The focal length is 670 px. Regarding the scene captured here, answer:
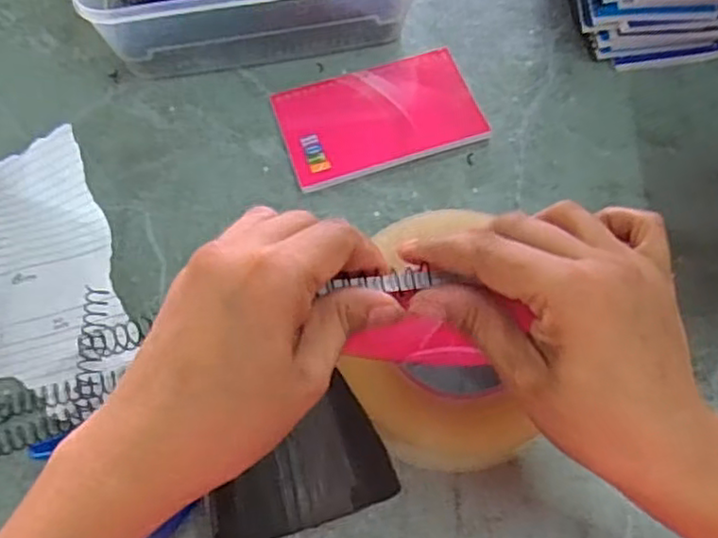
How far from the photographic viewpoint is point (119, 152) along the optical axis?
45.5 centimetres

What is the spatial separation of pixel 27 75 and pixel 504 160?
35.0cm

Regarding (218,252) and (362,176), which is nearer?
(218,252)

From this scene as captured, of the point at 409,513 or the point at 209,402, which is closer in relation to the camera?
the point at 209,402

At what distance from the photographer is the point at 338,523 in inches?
13.62

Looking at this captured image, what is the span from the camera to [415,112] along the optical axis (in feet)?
1.50

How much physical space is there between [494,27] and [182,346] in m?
0.39

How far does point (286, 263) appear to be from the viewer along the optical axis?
21.4 cm

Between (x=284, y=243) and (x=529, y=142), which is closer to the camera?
(x=284, y=243)

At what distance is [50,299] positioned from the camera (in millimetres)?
406

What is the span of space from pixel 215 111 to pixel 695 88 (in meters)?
0.34

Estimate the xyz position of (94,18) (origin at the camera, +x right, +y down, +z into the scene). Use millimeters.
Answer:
(-169, -160, 428)

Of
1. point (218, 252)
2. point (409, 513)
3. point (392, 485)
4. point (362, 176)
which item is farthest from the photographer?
point (362, 176)

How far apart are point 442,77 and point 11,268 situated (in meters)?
0.31

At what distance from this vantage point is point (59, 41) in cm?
50.7

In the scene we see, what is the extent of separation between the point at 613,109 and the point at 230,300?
1.161ft

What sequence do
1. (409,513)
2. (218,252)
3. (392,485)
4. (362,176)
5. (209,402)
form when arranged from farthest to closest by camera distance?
(362,176) > (409,513) > (392,485) > (218,252) > (209,402)

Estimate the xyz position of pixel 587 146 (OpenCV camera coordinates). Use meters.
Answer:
(0.153, -0.082, 0.448)

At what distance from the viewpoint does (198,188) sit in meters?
0.44

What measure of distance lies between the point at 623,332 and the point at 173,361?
143 mm

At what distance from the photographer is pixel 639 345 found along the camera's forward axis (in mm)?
219

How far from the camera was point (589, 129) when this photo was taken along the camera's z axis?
1.493 feet

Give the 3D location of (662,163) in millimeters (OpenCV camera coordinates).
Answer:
(198, -69, 437)
